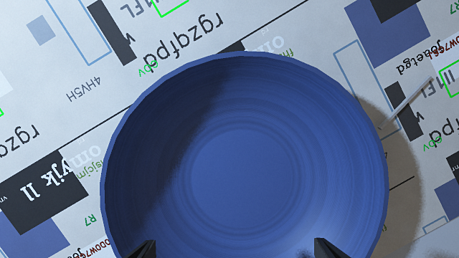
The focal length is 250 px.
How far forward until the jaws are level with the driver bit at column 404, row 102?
9.9 centimeters
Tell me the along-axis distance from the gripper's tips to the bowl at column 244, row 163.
9.6 centimeters
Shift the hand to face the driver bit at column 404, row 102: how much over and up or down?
13.4 centimeters to the right, 6.3 centimeters up
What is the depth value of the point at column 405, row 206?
21.3 centimeters
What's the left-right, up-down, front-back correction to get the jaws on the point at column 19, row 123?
16.7 centimeters to the left, 4.7 centimeters up, 9.2 centimeters forward
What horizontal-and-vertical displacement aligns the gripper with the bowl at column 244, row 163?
0.9 centimeters to the right, 1.5 centimeters up
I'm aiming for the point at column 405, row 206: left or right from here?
Right
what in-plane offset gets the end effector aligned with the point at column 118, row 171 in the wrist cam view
7.6 centimeters to the left, 1.7 centimeters up
